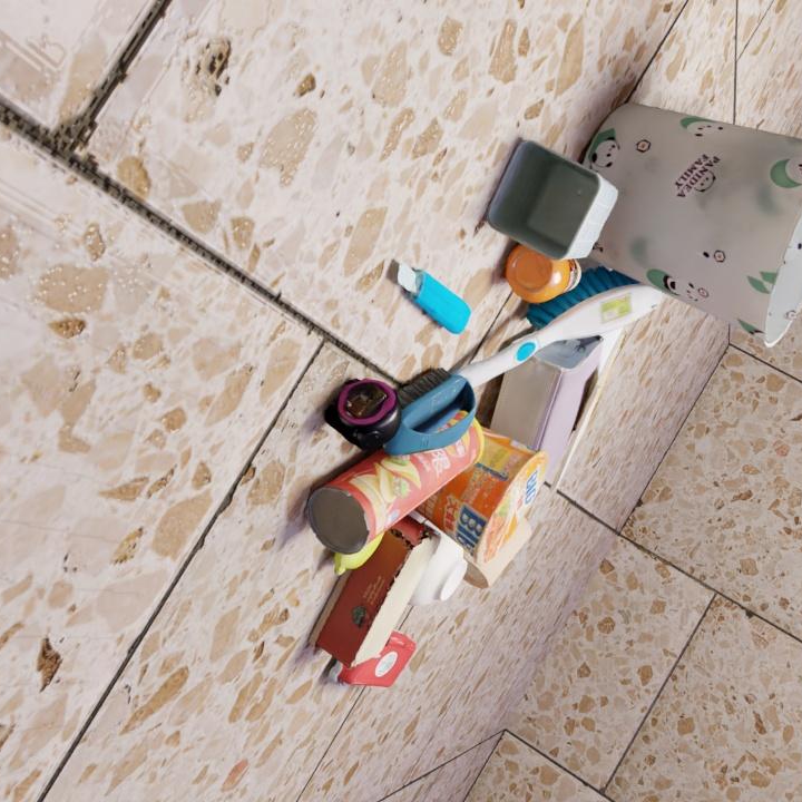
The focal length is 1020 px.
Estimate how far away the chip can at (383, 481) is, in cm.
101.2
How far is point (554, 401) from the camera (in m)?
1.23
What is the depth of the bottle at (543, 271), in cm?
111.5
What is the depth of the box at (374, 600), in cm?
113.9
